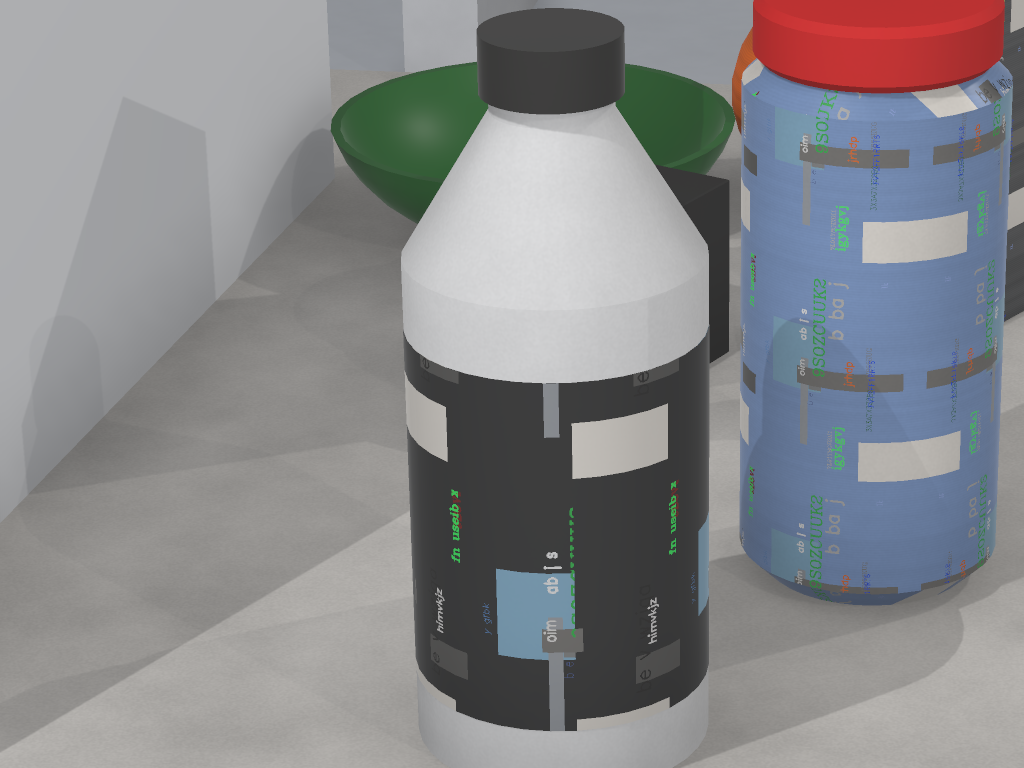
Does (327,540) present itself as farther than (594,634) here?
Yes

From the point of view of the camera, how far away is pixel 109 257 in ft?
2.912

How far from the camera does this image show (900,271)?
0.741 meters

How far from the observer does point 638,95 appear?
3.466ft

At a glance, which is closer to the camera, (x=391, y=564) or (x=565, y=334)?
(x=565, y=334)

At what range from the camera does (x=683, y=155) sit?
3.383 ft

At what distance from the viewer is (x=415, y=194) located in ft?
3.191

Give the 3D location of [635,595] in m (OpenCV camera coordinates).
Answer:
(0.026, 0.044, 0.690)

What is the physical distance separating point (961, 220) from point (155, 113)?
263 millimetres

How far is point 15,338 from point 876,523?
223 millimetres

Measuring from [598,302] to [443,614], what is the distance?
8.2 centimetres

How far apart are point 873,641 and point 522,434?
0.132 meters

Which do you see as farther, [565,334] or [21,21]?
[21,21]

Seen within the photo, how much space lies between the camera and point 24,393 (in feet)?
2.759

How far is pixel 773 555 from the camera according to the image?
782mm

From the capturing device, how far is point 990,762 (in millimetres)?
712

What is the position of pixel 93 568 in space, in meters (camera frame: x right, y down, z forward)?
(-0.102, 0.045, 0.808)
